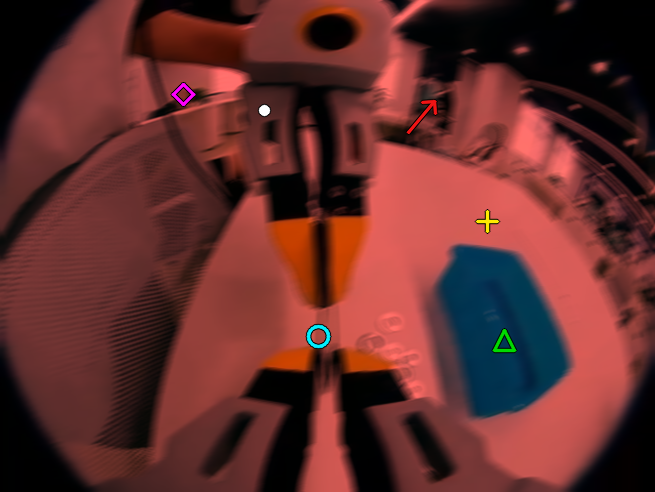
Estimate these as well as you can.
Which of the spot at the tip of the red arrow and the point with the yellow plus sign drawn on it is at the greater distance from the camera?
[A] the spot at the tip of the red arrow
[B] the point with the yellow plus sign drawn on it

[A] the spot at the tip of the red arrow

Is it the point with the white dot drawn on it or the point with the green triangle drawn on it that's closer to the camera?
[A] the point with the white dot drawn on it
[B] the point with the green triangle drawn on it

[A] the point with the white dot drawn on it

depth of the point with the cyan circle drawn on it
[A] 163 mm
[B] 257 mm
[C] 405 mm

[A] 163 mm

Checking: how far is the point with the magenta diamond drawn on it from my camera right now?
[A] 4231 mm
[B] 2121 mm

[B] 2121 mm

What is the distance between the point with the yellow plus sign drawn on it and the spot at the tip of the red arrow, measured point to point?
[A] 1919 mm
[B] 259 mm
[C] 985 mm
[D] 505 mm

[A] 1919 mm

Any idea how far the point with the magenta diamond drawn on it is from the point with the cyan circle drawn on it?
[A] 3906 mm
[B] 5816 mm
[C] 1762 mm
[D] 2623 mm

[A] 3906 mm

